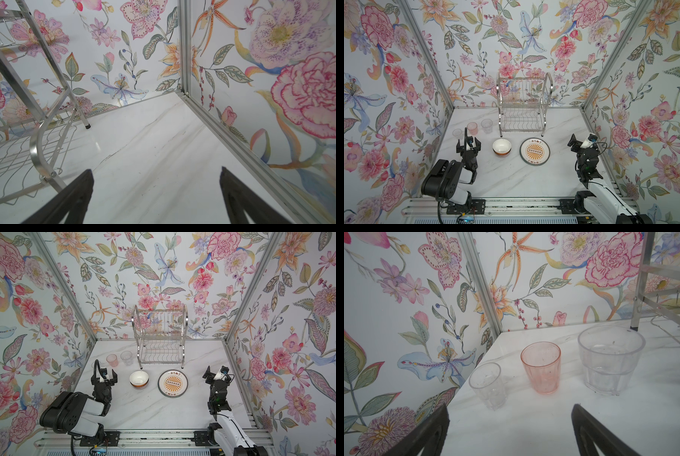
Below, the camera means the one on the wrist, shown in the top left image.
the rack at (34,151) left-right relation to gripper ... Left
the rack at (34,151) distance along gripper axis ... 0.101 metres
